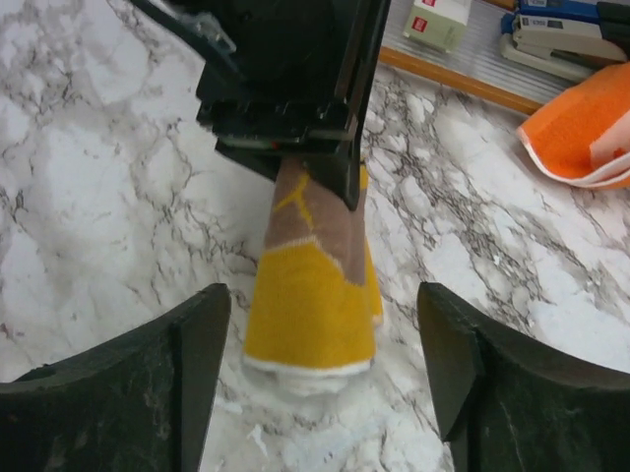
Question: Please tell me the depth of the point at (530, 94) as seen from the camera. I need it in millimeters. Answer in a sentence.
Answer: In camera coordinates, the point at (530, 94) has a depth of 425 mm.

Question: how far between the stapler seen at (578, 25) and the point at (530, 94)
I need it in millimeters. Answer in a sentence.
Answer: distance from the stapler seen at (578, 25) to the point at (530, 94) is roughly 81 mm

Question: How far does the stapler seen at (578, 25) lie from the point of view of this shot in millimeters? Answer in a sentence.
Answer: The camera is separated from the stapler seen at (578, 25) by 410 mm.

Question: Out of the point at (283, 311) and the point at (51, 153), which is closer in? Answer in a sentence.
Answer: Depth-wise, of the point at (283, 311) and the point at (51, 153), the nearer is the point at (283, 311).

Question: In terms of distance to the camera, which is greater: the point at (227, 255) or the point at (283, 434)? Answer in a sentence.
Answer: Comparing how far the point at (227, 255) and the point at (283, 434) are from the camera, the farther is the point at (227, 255).

